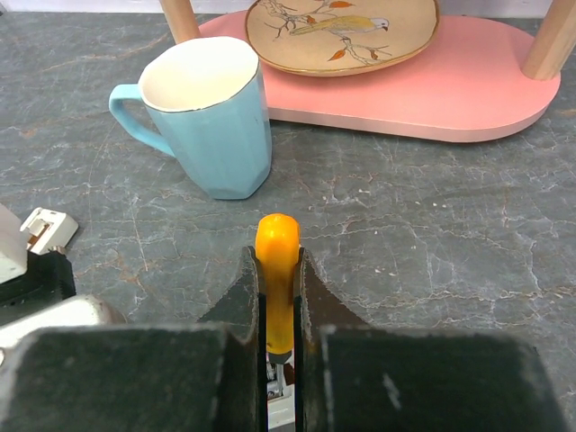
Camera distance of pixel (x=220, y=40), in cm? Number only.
25.4
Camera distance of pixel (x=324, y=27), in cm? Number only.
37.7
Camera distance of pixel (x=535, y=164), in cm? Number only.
29.5
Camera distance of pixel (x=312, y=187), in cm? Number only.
30.9
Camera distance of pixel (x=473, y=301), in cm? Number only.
23.9
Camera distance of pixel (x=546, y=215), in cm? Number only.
26.7
